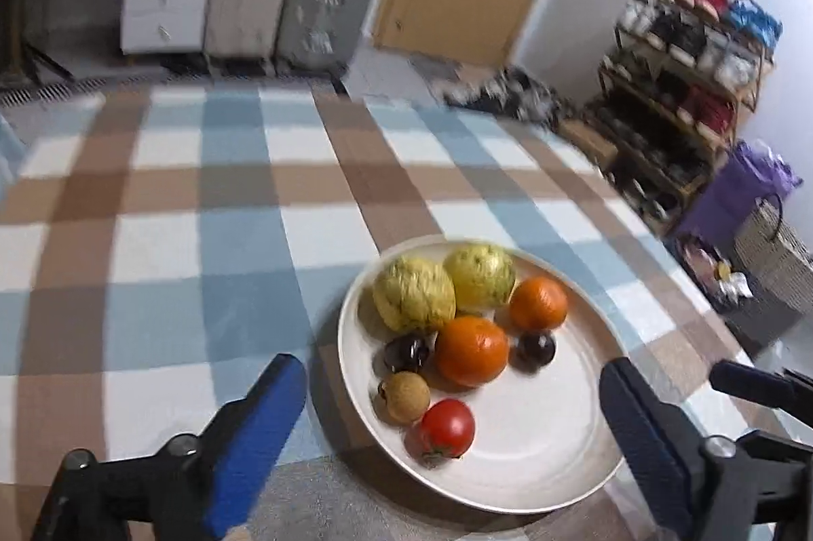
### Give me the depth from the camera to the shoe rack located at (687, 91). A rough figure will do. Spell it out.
One hundred forty-four centimetres

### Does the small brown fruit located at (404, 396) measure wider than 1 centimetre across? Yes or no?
Yes

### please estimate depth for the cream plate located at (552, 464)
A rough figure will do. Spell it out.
Twenty-two centimetres

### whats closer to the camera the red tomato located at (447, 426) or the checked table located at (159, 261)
The red tomato

